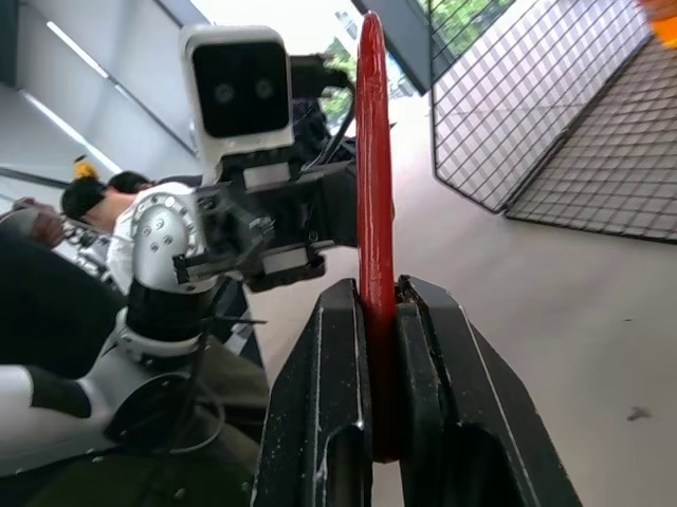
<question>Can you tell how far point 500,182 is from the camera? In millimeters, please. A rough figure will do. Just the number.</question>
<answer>355</answer>
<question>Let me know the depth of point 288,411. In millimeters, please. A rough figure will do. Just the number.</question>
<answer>62</answer>
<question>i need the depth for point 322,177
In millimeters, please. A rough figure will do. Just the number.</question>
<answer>188</answer>
